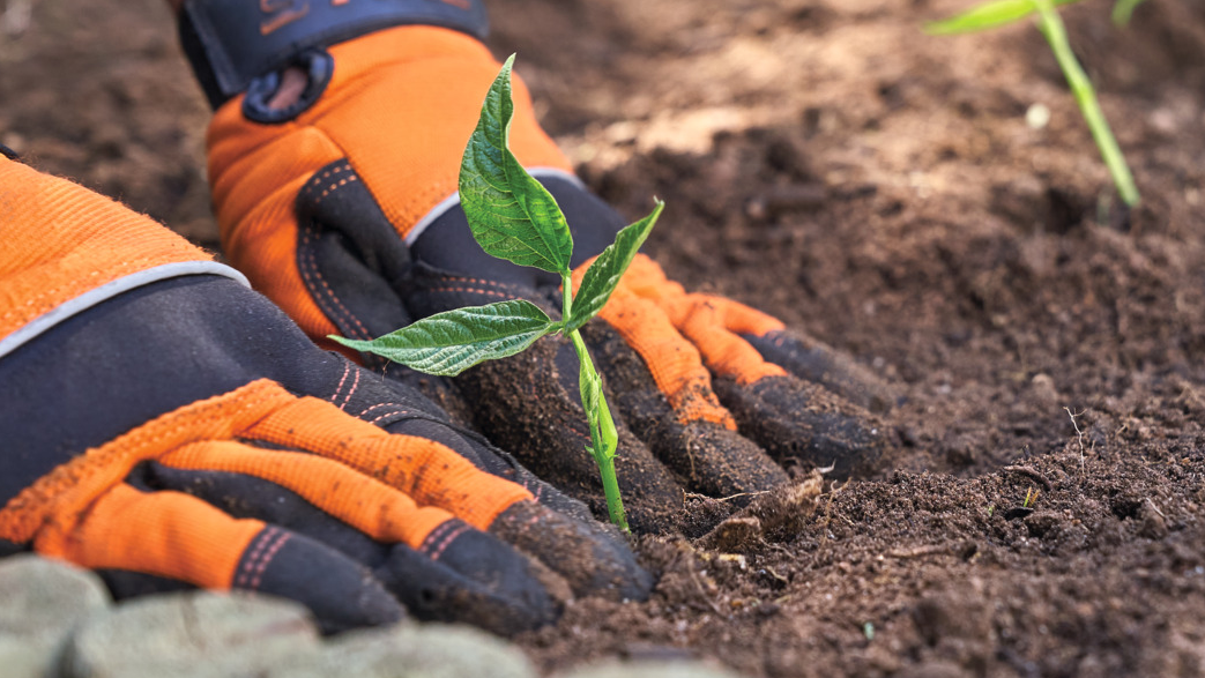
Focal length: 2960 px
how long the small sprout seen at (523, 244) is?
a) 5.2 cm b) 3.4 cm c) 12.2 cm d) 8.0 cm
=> c
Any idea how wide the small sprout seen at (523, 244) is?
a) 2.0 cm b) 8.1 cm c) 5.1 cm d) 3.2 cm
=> b
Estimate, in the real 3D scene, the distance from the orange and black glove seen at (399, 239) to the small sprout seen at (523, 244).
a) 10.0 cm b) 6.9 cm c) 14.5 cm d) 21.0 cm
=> a
